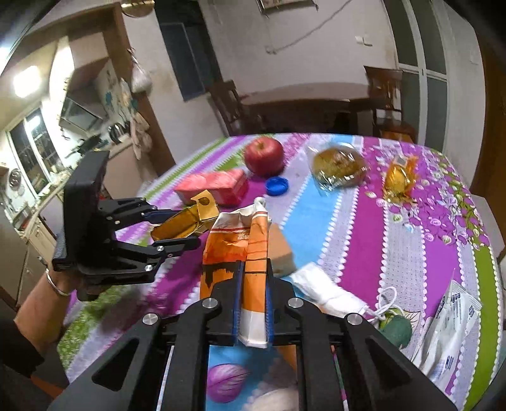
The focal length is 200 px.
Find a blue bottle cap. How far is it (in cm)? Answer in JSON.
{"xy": [276, 186], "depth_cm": 32.8}
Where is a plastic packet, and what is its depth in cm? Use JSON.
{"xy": [336, 166], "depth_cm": 28.3}
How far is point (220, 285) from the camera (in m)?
0.10
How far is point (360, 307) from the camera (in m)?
0.13
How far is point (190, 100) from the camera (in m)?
1.56
